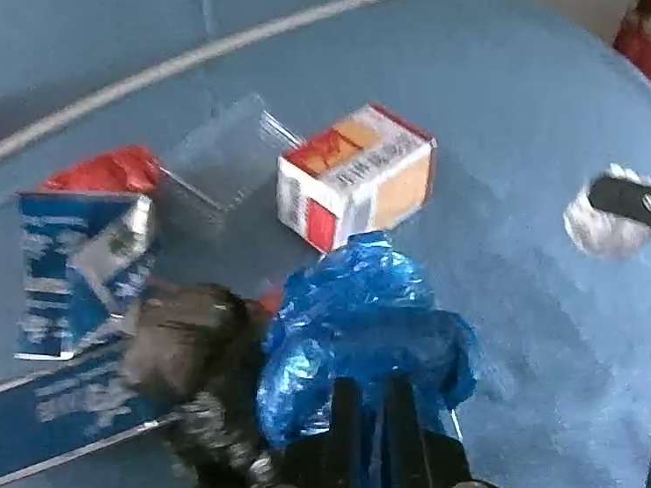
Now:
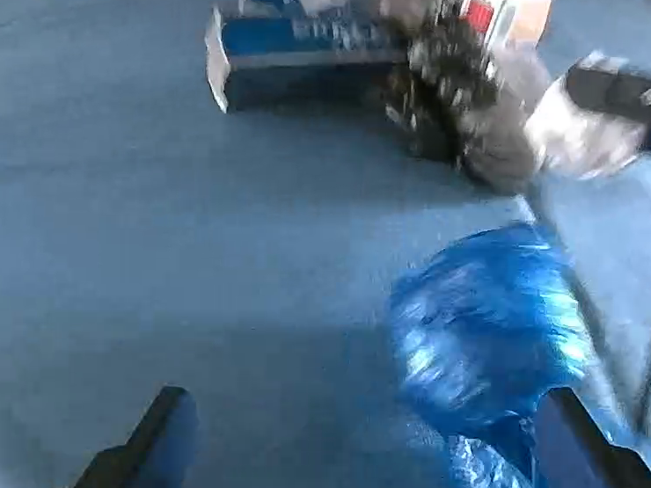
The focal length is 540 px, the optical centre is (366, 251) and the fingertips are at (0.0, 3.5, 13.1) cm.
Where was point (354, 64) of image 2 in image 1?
[122, 443]
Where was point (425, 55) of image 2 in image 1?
[207, 414]
